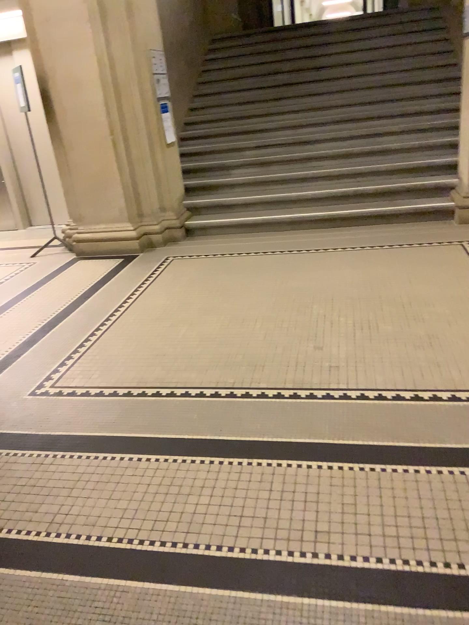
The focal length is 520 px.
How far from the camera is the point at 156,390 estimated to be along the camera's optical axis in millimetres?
2695

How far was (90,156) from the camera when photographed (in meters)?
4.99

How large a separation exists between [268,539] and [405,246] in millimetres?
3303

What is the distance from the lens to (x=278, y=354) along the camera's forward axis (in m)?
2.92

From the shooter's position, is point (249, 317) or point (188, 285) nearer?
point (249, 317)

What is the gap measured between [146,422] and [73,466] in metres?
0.39

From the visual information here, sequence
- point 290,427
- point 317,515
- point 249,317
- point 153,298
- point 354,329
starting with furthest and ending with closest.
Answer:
1. point 153,298
2. point 249,317
3. point 354,329
4. point 290,427
5. point 317,515

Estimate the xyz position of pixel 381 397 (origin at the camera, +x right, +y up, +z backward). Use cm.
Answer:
(69, -43, -242)

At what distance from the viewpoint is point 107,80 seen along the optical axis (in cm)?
478

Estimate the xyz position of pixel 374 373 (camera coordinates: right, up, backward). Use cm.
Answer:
(71, -34, -261)

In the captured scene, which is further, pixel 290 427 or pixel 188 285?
pixel 188 285

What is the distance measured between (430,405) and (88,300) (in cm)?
272

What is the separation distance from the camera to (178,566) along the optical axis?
167cm

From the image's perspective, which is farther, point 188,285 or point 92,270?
point 92,270

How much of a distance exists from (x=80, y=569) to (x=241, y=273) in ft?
9.40

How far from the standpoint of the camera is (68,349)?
129 inches

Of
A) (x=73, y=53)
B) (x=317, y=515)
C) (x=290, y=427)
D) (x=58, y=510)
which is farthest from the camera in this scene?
(x=73, y=53)

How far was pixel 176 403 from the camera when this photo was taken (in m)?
2.57

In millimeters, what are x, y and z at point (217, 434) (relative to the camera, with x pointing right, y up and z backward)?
(-71, -572, -2299)

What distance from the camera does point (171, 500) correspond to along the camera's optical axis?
1953mm

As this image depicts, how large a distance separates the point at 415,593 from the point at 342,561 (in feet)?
0.74

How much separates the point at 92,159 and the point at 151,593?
4.24 metres

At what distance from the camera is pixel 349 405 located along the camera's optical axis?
2395 millimetres
